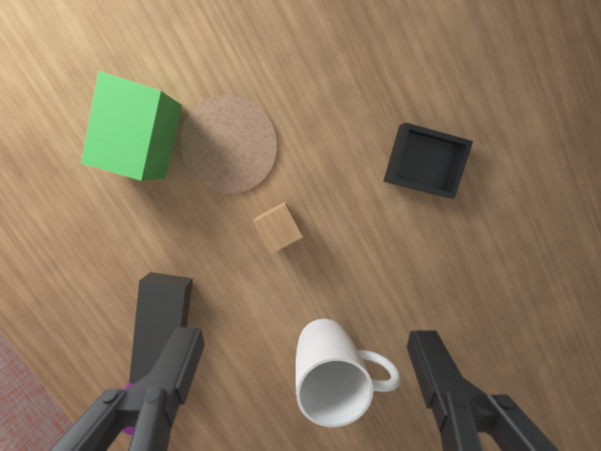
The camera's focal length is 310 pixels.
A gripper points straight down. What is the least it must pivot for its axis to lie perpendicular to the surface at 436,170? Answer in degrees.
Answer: around 0 degrees
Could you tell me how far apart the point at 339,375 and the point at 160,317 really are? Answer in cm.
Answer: around 21.7cm
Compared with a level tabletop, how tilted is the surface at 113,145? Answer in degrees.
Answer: around 0 degrees
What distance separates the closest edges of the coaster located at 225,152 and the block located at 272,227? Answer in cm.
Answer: around 3.2cm
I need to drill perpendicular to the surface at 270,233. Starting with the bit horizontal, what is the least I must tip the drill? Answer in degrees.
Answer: around 90 degrees
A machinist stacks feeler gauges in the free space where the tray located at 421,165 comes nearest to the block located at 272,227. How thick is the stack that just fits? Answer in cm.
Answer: around 11.1cm
